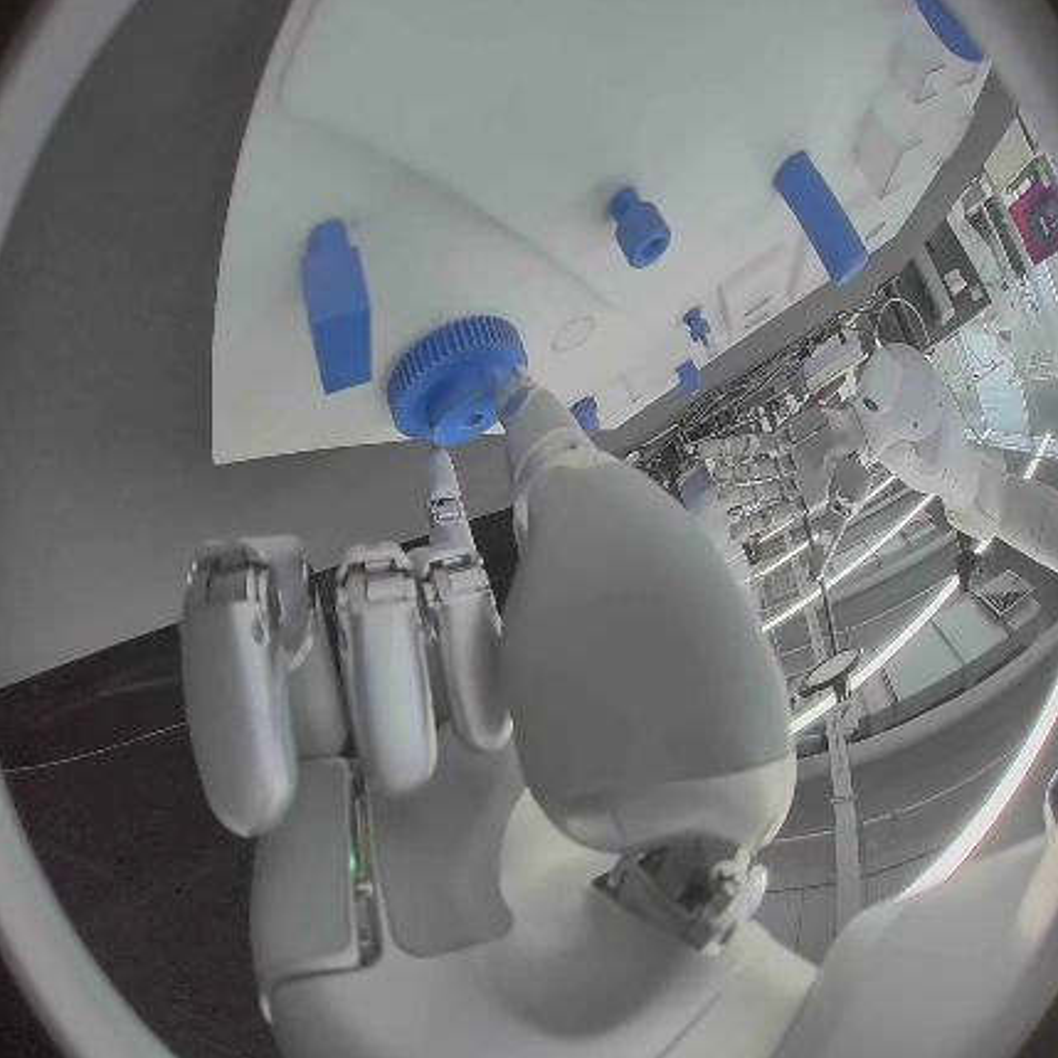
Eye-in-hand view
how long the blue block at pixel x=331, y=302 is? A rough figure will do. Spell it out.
Three centimetres

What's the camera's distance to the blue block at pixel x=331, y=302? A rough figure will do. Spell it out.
Five centimetres

